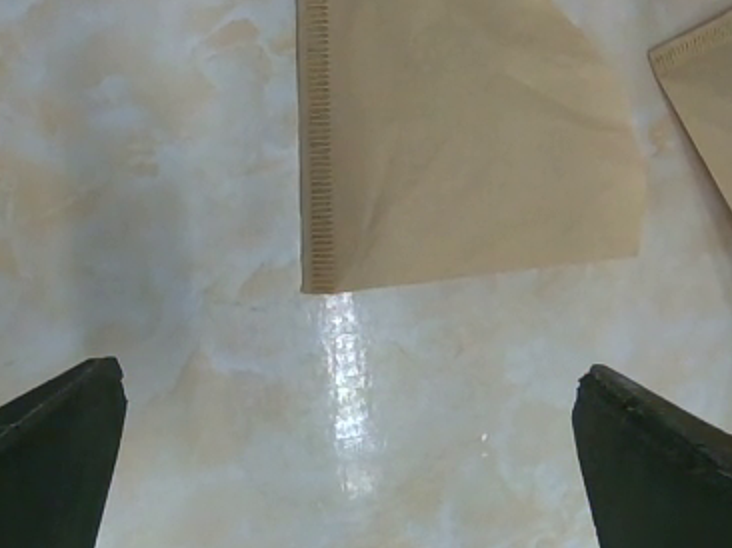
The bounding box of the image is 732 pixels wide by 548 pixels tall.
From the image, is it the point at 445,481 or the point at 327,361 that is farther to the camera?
the point at 445,481

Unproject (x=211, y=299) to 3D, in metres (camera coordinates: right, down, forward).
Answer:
(-0.044, 0.007, 0.221)

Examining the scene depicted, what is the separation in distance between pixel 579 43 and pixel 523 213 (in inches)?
2.10

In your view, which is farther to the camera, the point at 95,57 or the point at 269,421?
the point at 269,421

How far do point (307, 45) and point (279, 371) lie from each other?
0.312 ft

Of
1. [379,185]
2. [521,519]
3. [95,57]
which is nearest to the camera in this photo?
[95,57]

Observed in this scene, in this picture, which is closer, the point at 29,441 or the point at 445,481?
the point at 29,441

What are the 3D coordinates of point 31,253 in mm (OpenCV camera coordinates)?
(-87, -5, 200)

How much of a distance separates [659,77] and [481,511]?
165 millimetres

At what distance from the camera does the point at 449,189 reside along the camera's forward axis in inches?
9.34

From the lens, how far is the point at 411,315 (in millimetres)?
250

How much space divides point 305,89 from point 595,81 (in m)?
0.089

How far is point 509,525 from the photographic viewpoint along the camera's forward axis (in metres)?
0.277

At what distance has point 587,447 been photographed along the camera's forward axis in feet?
0.464

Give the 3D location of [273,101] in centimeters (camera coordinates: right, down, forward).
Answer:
(-2.7, -4.9, 22.2)

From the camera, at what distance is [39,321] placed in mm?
203

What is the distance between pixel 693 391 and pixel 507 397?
88 mm

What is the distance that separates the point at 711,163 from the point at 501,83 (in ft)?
0.327

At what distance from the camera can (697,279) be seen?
0.988 ft

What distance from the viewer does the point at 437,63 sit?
228 mm

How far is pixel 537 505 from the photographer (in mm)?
282

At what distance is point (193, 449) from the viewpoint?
0.738ft

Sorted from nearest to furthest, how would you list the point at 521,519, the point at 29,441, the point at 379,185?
the point at 29,441, the point at 379,185, the point at 521,519
